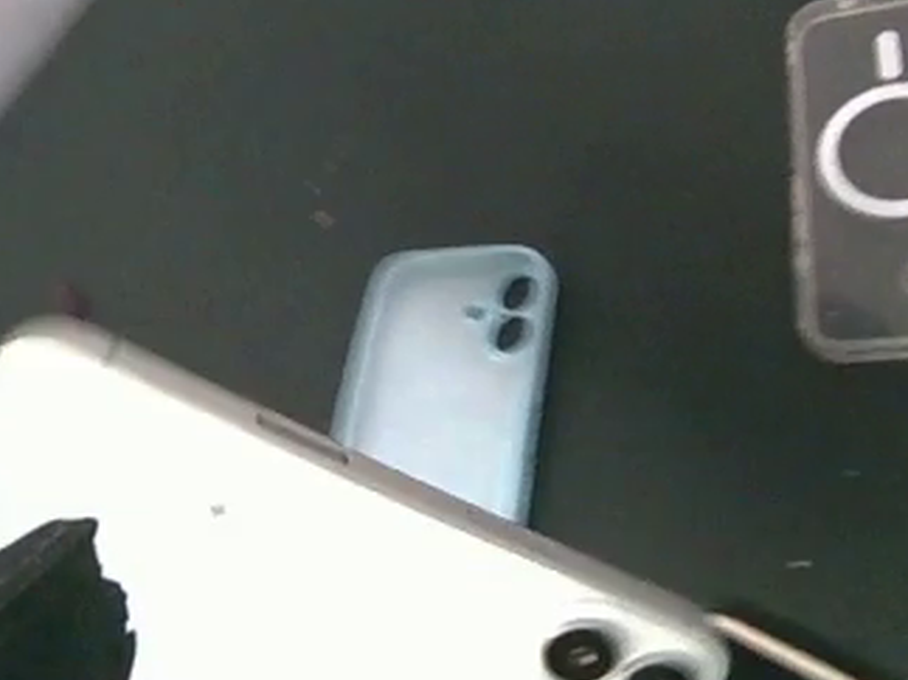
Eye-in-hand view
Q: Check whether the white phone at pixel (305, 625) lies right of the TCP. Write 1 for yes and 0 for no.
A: 0
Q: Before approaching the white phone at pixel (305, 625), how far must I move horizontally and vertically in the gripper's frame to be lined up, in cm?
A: 4.6 to the left, 8.0 down
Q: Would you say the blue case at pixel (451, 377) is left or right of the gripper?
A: left
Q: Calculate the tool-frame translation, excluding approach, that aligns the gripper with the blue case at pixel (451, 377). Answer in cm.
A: 4.4 to the left, 17.5 down
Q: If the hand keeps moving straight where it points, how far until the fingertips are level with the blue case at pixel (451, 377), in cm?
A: 27.5
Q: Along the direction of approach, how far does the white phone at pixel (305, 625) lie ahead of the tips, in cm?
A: 6.7
